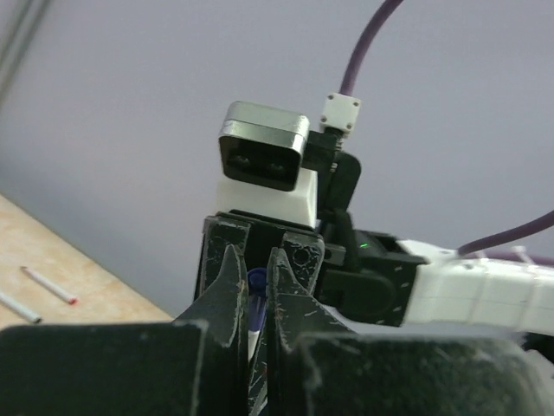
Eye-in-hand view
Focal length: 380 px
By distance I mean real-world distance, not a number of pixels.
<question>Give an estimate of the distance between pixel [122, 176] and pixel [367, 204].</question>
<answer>Roughly 17.3 inches</answer>
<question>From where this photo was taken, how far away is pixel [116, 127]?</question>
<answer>Roughly 25.9 inches</answer>
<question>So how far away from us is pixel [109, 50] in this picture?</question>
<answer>Roughly 25.0 inches</answer>
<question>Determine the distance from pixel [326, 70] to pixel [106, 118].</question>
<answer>Roughly 15.5 inches</answer>
